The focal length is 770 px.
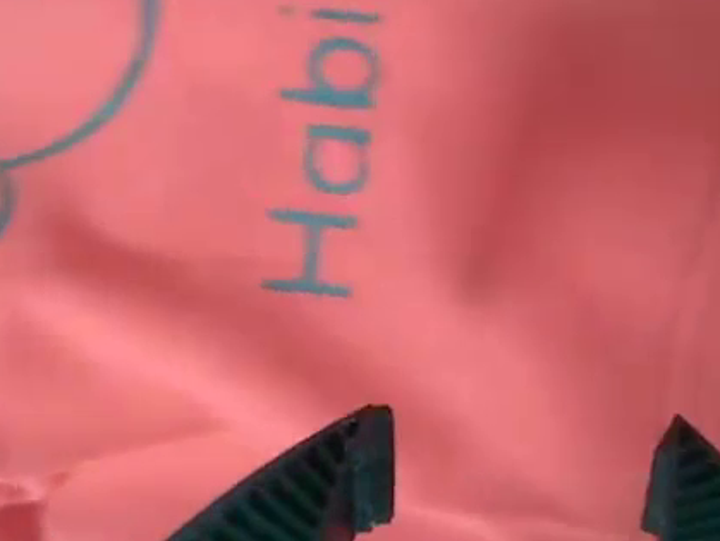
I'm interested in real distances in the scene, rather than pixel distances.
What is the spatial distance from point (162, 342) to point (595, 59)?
9.7 cm

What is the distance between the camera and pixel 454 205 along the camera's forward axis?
0.144 m

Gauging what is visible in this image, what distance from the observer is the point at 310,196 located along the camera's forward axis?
150mm

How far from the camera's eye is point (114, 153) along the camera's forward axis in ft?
0.490

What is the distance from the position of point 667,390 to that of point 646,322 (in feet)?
0.050

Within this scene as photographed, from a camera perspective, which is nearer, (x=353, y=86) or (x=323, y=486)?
(x=323, y=486)

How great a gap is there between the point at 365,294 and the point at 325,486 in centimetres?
4.7

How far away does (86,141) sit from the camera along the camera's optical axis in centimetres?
14.9

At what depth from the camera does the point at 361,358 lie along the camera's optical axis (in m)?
0.153

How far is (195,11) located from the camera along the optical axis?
0.143m

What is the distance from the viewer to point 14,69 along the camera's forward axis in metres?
0.147

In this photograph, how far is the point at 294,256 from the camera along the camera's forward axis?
5.91 inches

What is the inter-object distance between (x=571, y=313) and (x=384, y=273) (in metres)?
0.037

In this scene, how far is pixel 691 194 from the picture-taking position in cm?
14.1

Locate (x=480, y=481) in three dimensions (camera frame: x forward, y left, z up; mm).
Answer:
(160, -25, -45)

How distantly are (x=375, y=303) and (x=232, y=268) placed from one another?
28 millimetres

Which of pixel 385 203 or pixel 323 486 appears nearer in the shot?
pixel 323 486

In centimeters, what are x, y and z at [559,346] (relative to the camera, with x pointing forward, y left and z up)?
(14.9, -3.9, -1.5)

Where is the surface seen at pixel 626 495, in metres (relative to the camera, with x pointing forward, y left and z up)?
(0.155, -0.055, -0.047)

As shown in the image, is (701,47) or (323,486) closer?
(323,486)

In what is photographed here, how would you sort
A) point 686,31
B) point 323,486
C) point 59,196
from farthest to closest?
point 59,196, point 686,31, point 323,486

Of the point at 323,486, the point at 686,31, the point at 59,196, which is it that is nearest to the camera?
the point at 323,486
